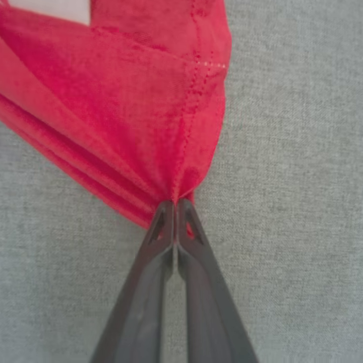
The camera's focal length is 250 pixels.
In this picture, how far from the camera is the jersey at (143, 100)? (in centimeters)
The range from the camera to the jersey at (143, 100) is 10.9 cm.
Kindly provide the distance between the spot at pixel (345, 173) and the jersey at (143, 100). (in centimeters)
The straight-line distance between the spot at pixel (345, 173) and the jersey at (143, 100) is 10.0 cm.
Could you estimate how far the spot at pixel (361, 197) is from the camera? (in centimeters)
Relative to the camera, the spot at pixel (361, 197) sits at a depth of 11.6 cm.
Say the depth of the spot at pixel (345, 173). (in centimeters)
Relative to the camera, the spot at pixel (345, 173) sits at a depth of 11.6 cm.
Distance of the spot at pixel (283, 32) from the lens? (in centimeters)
The spot at pixel (283, 32) appears at a camera distance of 12.1 cm.
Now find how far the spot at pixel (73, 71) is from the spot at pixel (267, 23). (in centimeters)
distance from the spot at pixel (267, 23) to the spot at pixel (73, 71) is roughly 9.2 cm
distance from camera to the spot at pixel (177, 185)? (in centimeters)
The spot at pixel (177, 185) has a depth from the camera of 10.7 cm.
